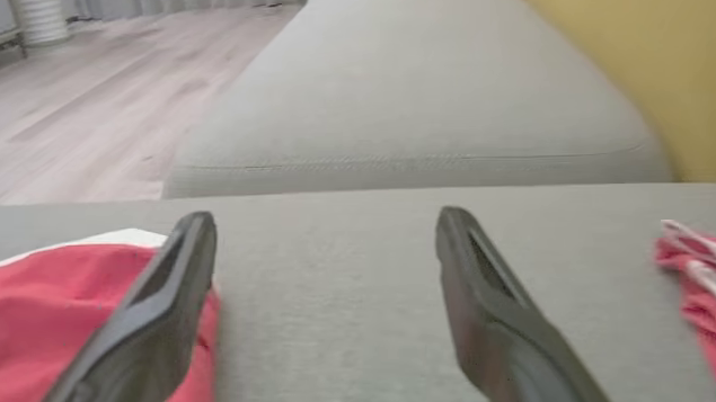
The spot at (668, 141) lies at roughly 616 mm from the camera.
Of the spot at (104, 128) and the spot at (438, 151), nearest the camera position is the spot at (438, 151).
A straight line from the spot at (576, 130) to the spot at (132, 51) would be 2647 mm long.
